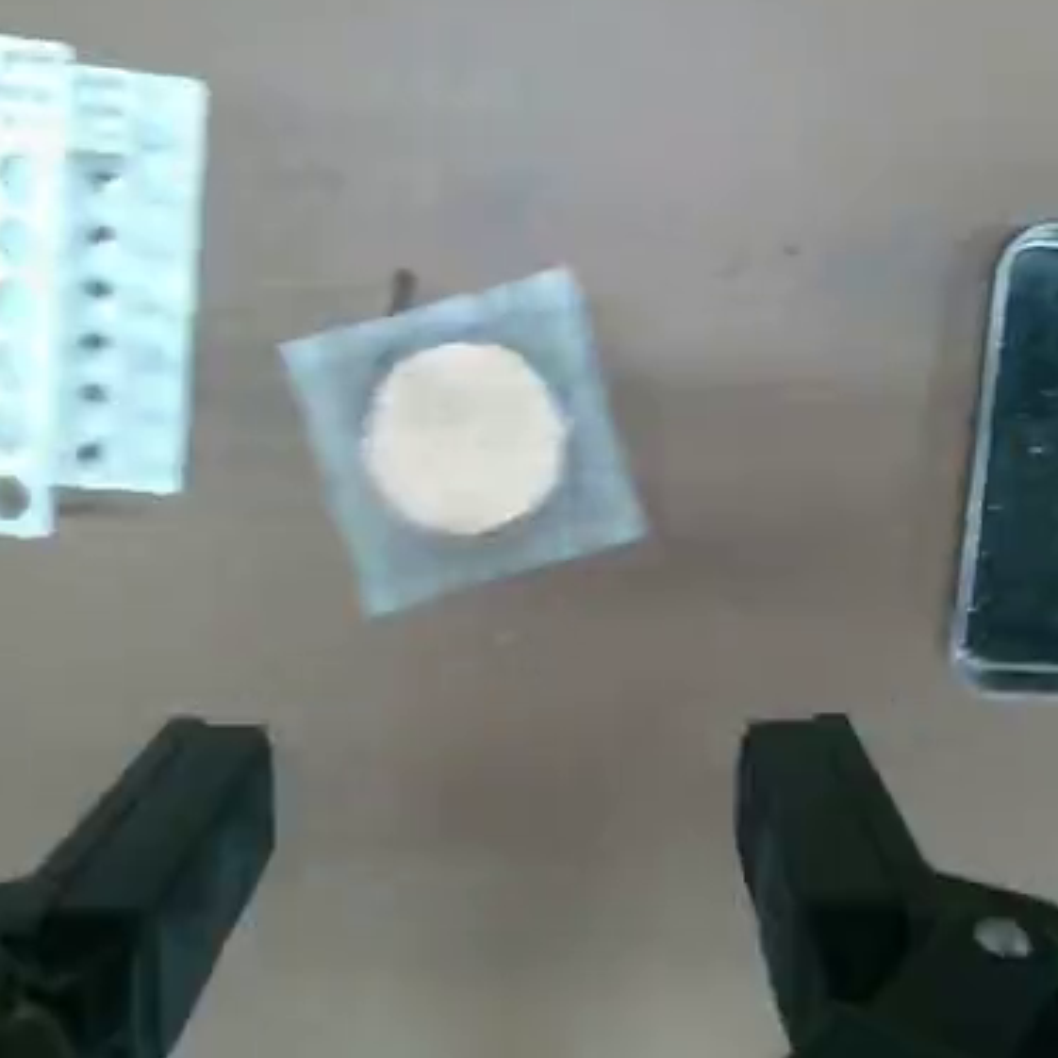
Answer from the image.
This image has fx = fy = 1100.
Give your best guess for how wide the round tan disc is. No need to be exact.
0.08 m

